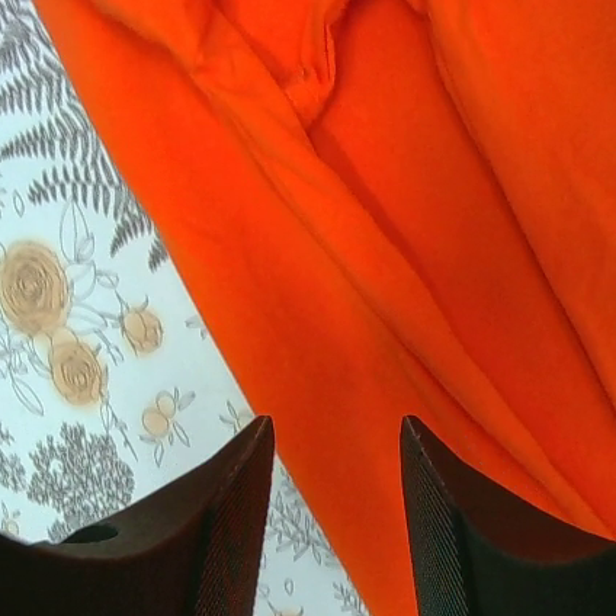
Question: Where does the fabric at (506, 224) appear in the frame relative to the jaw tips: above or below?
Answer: The fabric at (506, 224) appears above the jaw tips in the frame.

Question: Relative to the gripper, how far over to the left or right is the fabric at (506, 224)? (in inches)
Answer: Approximately 2.1 inches right.

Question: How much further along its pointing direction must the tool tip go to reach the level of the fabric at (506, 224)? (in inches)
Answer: 2.7 inches from the fingertips.

